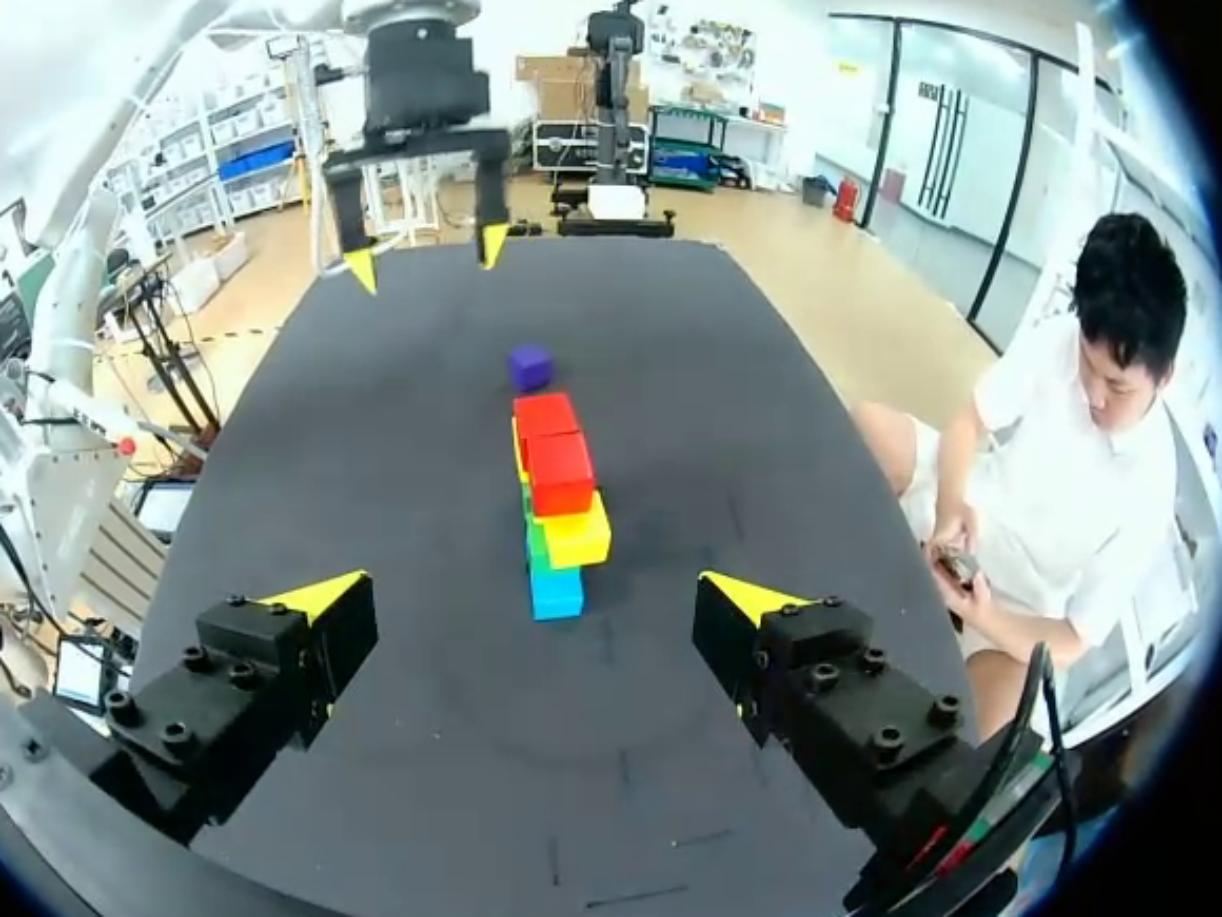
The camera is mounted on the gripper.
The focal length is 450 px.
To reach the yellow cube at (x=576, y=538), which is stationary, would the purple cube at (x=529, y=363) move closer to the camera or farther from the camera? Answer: closer
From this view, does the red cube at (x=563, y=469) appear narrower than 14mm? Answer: No.
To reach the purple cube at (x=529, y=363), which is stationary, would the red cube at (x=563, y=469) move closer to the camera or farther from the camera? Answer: farther
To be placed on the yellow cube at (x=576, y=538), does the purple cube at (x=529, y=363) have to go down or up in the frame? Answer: down
